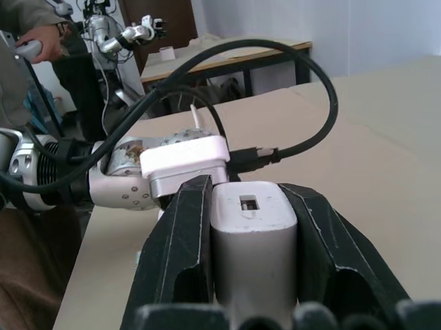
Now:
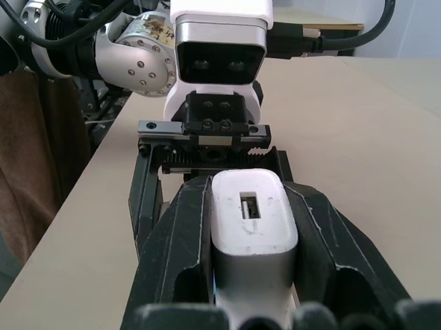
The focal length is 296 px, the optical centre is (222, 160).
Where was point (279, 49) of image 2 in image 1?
[240, 168]
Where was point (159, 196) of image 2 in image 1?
hidden
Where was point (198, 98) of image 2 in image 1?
hidden
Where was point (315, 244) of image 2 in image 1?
on the gripper
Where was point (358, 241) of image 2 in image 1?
on the gripper
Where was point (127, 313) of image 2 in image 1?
on the gripper
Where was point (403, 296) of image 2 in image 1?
on the gripper
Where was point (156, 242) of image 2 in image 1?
on the gripper
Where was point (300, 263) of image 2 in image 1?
on the gripper
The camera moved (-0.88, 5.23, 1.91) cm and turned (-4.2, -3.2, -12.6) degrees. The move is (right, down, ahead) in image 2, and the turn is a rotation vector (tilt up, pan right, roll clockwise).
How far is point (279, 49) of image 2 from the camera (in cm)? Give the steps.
Match in image 1: (240, 168)
Lens distortion: small
With the camera's turn undone = (240, 168) rotated by (4.2, 3.2, 12.6) degrees = (257, 152)
Disparity in y = 152 - 49 = 103 px
Pixels from centre = 152 - 160 = -8 px
Depth = (focal length * move down - pixels from centre * move ahead) / disparity = (296 * 5.23 - (-8) * 1.91) / 103 = (1548.08 - (-15.28)) / 103 = 1563.36 / 103 = 15.2 cm
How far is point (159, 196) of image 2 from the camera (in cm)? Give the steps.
Match in image 1: hidden, so can't triangulate
Estimated depth: about 14.2 cm
